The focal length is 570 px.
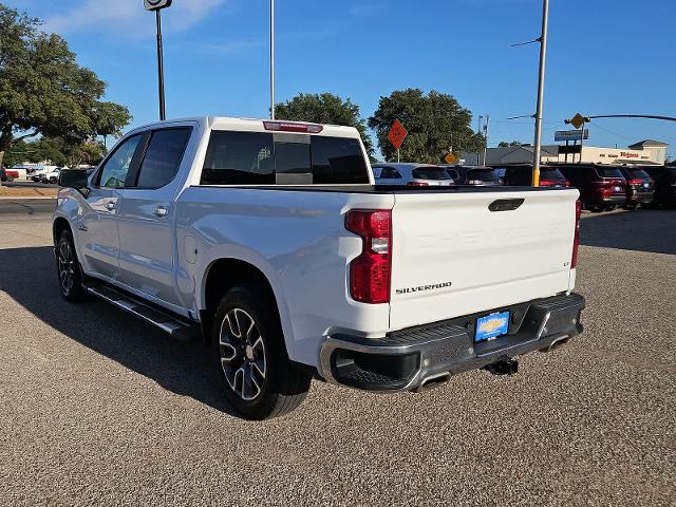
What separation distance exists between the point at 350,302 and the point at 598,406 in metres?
2.11

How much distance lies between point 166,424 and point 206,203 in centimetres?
142

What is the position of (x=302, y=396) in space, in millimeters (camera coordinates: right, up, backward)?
(-216, -875, -3486)

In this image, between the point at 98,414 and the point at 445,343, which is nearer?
the point at 445,343

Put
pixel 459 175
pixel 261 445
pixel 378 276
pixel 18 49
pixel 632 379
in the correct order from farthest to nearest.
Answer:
1. pixel 18 49
2. pixel 459 175
3. pixel 632 379
4. pixel 261 445
5. pixel 378 276

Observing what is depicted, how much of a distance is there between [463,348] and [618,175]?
2029cm

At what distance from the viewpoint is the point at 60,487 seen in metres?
2.84

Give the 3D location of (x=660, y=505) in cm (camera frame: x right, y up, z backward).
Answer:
(153, -119, -270)

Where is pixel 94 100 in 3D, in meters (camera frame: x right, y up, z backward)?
(-13.65, 8.56, -31.98)

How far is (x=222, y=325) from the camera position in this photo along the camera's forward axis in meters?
3.73

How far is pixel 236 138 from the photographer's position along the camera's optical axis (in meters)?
4.44

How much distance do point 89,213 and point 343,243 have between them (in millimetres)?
3907

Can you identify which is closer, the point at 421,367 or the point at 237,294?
the point at 421,367

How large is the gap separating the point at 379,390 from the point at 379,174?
14.9 metres

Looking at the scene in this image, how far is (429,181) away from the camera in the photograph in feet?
53.9

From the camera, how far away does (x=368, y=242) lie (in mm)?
2744

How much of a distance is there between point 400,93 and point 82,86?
37407 mm

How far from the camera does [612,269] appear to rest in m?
9.02

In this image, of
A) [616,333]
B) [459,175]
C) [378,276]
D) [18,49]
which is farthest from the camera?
[18,49]

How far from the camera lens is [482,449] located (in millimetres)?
3240

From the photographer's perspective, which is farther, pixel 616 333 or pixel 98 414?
pixel 616 333

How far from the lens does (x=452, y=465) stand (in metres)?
3.07

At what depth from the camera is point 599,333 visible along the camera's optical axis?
5461 mm
